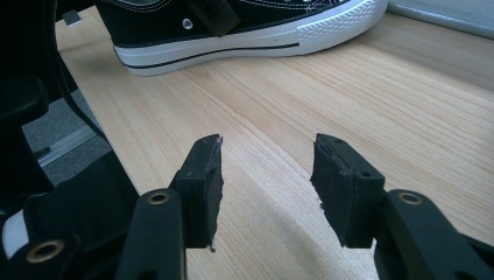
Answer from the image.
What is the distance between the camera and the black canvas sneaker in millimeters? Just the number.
229
